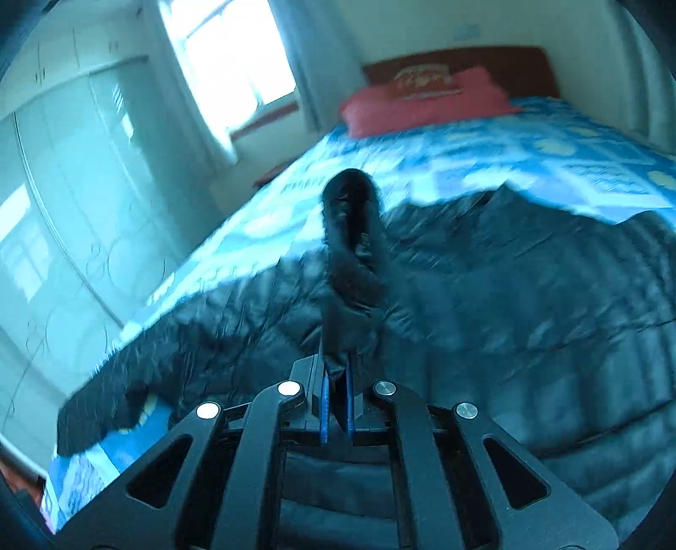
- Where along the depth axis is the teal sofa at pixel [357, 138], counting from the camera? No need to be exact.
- Not found
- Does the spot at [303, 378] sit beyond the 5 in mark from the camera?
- No
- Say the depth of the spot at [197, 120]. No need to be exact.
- 60 in
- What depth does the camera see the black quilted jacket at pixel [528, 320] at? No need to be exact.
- 6 in
